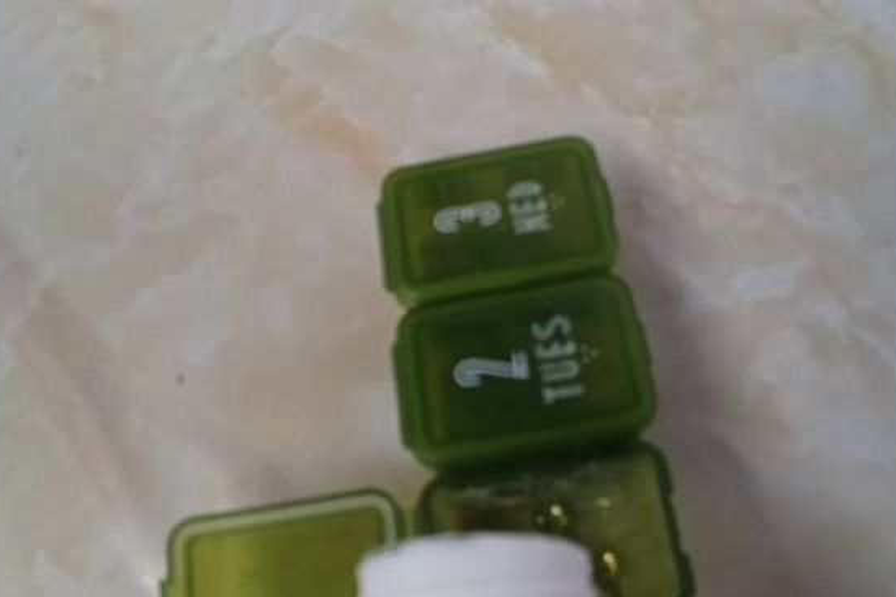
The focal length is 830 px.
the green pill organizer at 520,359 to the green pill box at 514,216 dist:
1.1 inches
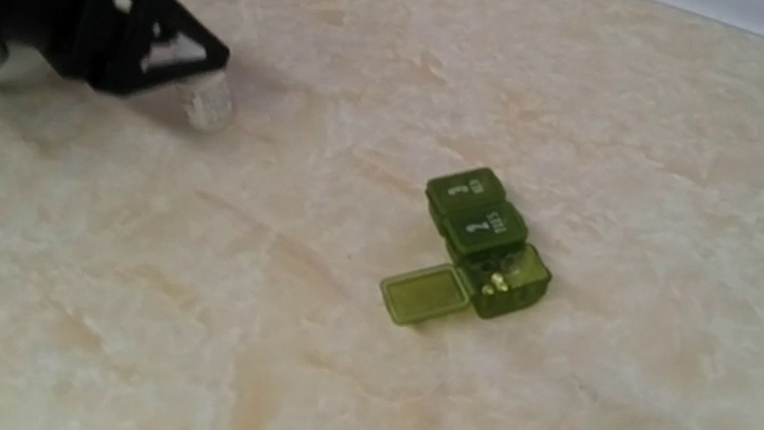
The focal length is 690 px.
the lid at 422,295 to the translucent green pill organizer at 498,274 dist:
1.6 inches
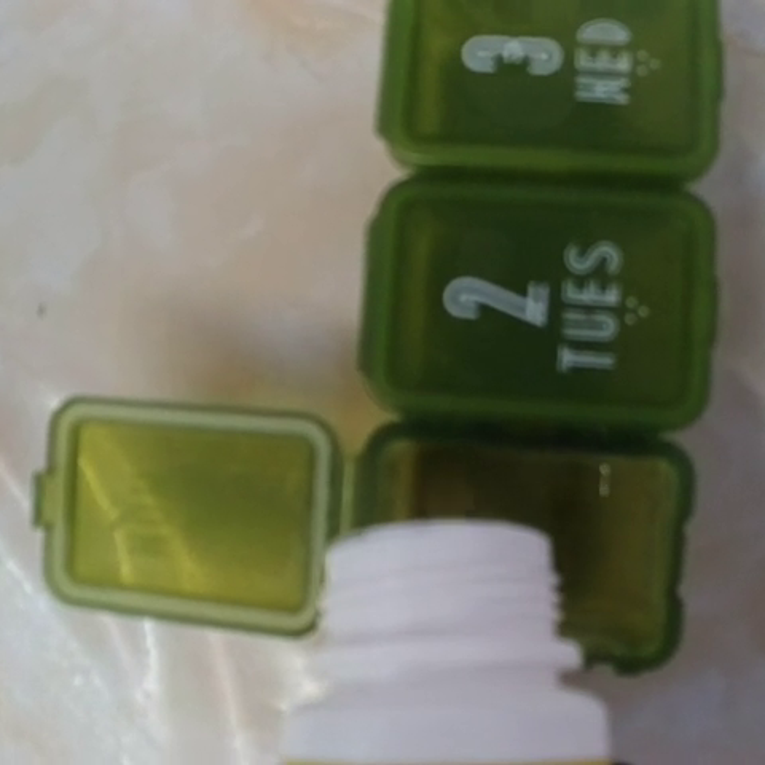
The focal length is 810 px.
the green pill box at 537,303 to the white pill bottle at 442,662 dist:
1.6 inches
